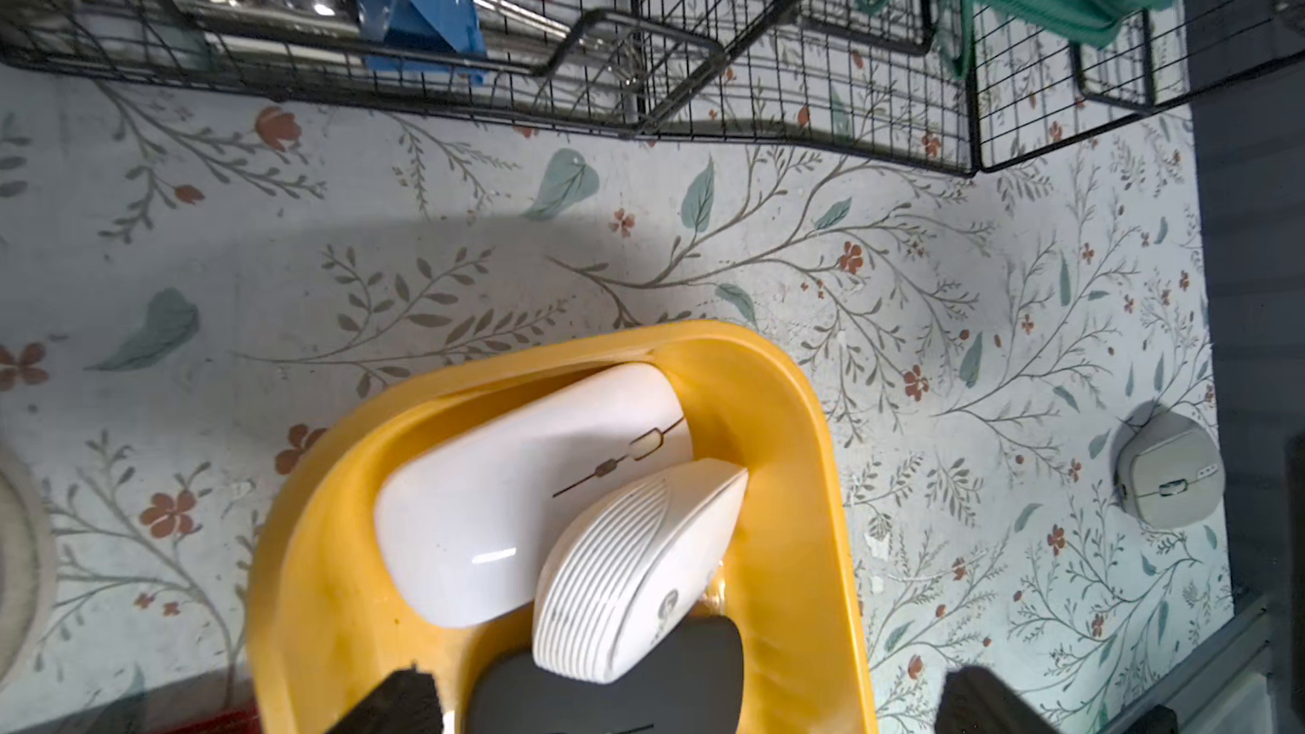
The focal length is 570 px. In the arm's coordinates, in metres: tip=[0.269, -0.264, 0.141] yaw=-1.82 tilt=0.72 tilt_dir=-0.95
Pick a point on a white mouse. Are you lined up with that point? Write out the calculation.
White mouse: pixel (480, 502)
Going straight down, the gripper lands at: (553, 584)
Offset right in the image ≈ -0.014 m
Offset up in the image ≈ 0.018 m
Image right, in the arm's axes = (cos(yaw), sin(yaw)) = (cos(-1.82), sin(-1.82)) = (-0.247, -0.969)
Image up, in the arm's axes = (-sin(yaw), cos(yaw)) = (0.969, -0.247)
Move = offset right × image right + offset up × image up = -0.014 × (-0.247, -0.969) + 0.018 × (0.969, -0.247) = (0.021, 0.009) m
Goal = tip + move = (0.269, -0.264) + (0.021, 0.009) = (0.290, -0.255) m
Distance to move = √(0.021² + 0.009²) = 0.023 m
Lined up (within 0.02 m)? 0.023 ≥ 0.02, so no
